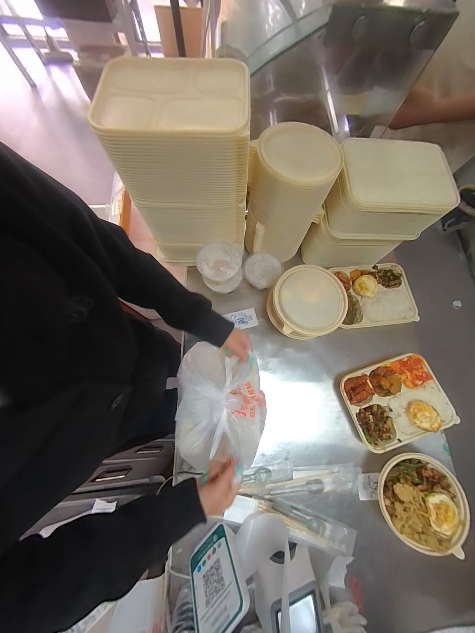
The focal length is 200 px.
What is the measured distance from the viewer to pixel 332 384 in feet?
1.835

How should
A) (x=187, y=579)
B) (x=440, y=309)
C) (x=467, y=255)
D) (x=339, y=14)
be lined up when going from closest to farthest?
(x=339, y=14)
(x=187, y=579)
(x=467, y=255)
(x=440, y=309)

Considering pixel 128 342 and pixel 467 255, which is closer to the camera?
pixel 128 342

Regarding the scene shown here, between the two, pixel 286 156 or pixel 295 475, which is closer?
pixel 286 156

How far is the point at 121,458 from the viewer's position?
0.768 m

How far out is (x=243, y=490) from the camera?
47.8 centimetres

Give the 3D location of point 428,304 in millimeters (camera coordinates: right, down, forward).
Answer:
(1677, -107, 1770)

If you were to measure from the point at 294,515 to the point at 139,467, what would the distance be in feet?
1.717

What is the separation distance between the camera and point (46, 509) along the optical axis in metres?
0.216

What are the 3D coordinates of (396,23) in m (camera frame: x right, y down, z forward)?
(0.260, -0.478, 0.330)

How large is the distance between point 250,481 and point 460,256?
7.205 ft

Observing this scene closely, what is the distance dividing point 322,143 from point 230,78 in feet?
0.687

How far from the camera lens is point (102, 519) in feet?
0.983

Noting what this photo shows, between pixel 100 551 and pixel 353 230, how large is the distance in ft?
2.410

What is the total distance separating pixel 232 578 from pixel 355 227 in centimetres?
75.6

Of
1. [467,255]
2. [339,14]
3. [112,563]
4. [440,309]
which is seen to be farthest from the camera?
[440,309]

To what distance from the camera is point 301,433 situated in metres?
0.536

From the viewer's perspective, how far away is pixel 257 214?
0.513 metres

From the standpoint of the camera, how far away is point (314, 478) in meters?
0.492

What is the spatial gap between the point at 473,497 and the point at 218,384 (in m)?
1.854

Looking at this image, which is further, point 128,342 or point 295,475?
point 295,475

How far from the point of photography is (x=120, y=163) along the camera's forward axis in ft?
1.165

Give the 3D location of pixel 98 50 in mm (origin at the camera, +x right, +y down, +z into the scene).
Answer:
(-1033, -1980, 1504)
